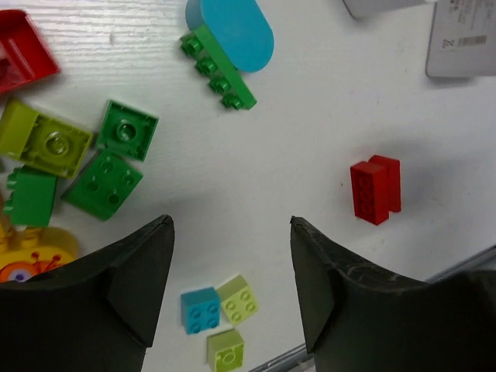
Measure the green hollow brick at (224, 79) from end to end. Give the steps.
Real size ≈ 6.2 cm
Edge pixels: (190, 32), (245, 109)
Apparent size = √((245 − 190)² + (109 − 32)²) = 95 px
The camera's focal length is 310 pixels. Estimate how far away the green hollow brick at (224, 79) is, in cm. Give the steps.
Distance from the camera = focal length × real size / apparent size = 310 × 6.2 / 95 = 20.2 cm
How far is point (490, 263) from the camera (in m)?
0.577
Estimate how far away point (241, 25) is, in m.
0.200
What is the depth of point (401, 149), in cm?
35.7
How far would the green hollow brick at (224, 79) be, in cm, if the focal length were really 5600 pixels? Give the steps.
Distance from the camera = focal length × real size / apparent size = 5600 × 6.2 / 95 = 365.5 cm
